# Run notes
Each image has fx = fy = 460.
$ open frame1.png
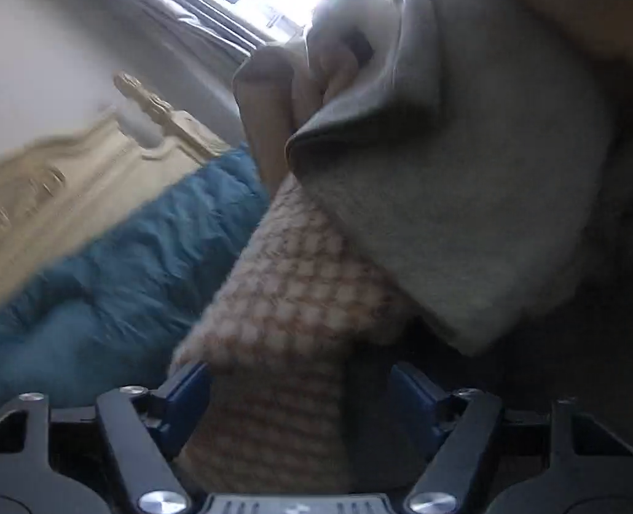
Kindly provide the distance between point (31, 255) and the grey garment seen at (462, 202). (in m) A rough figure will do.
~1.3 metres
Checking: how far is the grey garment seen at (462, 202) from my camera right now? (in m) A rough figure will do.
~0.2 metres
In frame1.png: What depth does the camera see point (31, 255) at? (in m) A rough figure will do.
~1.1 metres
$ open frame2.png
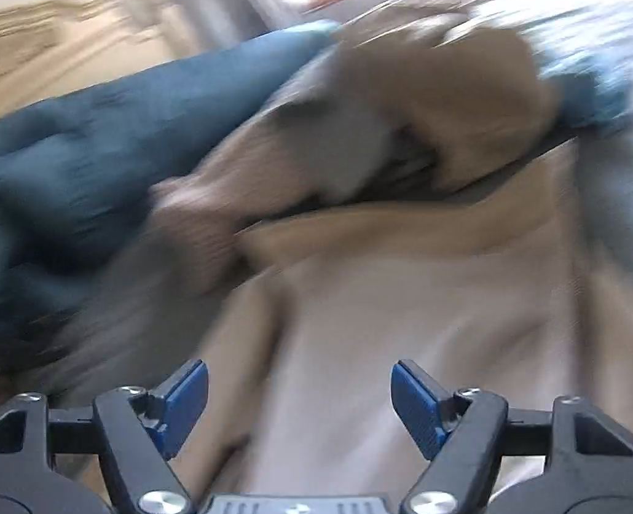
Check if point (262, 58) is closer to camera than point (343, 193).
No
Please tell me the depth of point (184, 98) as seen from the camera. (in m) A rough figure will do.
~1.1 metres
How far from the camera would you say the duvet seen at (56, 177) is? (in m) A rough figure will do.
~0.9 metres
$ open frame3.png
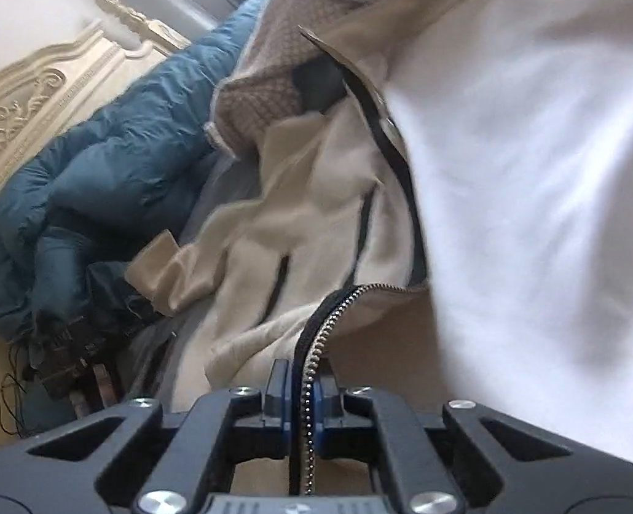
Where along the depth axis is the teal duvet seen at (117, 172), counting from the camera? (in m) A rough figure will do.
~0.9 metres
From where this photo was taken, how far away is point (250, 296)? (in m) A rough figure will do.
~0.4 metres
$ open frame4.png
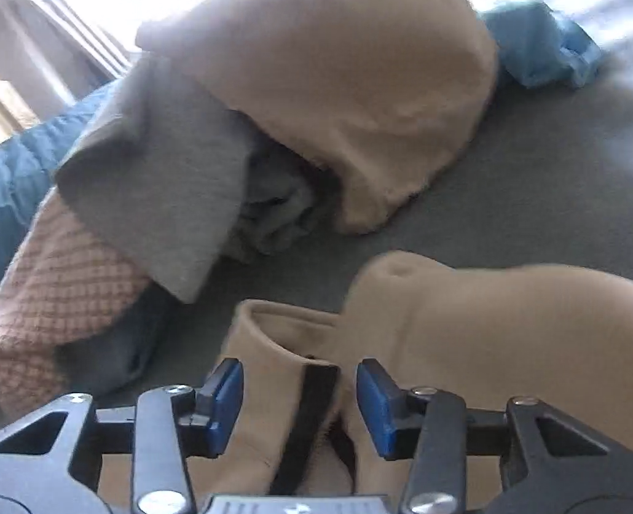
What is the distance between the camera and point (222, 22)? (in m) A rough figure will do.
~0.3 metres
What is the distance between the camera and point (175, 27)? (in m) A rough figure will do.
~0.3 metres
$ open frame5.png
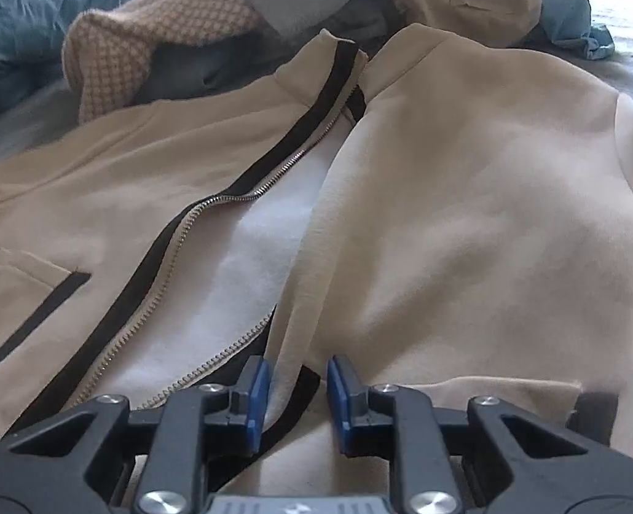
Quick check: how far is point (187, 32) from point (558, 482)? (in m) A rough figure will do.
~0.5 metres
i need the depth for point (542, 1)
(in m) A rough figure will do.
~0.4 metres
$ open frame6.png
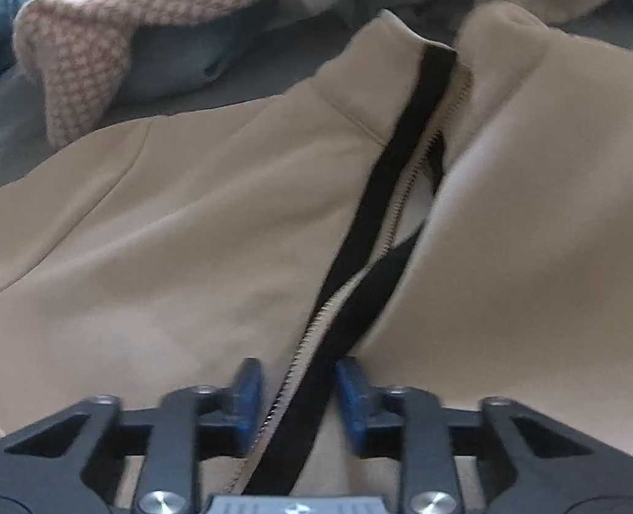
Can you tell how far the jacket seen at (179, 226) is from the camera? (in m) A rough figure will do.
~0.2 metres
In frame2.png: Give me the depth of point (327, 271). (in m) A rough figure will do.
~0.5 metres
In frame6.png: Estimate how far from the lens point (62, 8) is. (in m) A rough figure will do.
~0.3 metres
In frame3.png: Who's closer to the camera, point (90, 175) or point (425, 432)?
Point (425, 432)
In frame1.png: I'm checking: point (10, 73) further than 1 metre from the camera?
Yes
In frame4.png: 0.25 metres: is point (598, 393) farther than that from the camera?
No
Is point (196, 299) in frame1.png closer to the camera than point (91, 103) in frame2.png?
Yes
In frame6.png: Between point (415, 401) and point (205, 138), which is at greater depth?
Point (205, 138)
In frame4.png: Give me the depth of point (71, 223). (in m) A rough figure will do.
~0.3 metres
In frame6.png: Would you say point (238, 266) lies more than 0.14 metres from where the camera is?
Yes
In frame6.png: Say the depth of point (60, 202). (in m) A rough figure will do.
~0.3 metres
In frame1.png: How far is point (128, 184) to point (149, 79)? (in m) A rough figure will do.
~0.7 metres
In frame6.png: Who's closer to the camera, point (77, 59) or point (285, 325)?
Point (285, 325)
